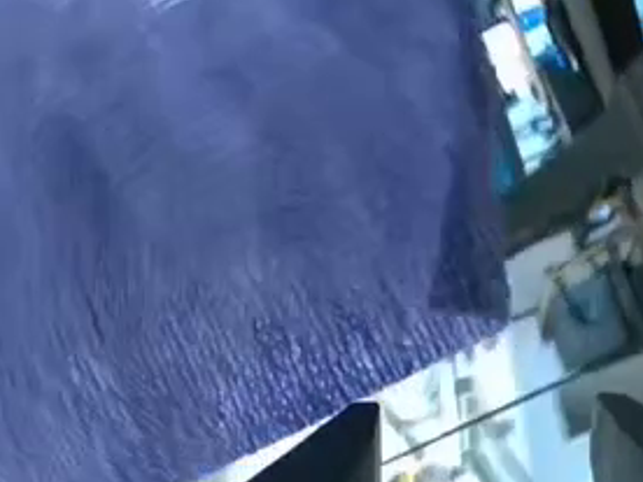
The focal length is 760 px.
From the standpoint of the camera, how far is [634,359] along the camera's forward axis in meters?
4.361

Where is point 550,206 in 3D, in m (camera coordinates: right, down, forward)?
(0.163, -0.025, 0.520)

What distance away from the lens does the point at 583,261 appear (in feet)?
14.888

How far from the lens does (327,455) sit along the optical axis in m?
0.081

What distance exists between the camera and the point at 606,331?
4.349m

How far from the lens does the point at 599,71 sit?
3.025 feet

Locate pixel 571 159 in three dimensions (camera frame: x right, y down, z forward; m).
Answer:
(0.175, -0.057, 0.513)

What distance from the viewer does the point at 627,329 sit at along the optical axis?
14.041 ft

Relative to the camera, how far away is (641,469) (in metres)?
0.081

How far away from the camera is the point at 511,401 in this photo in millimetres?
4577

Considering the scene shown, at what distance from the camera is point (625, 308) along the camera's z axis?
423.5cm
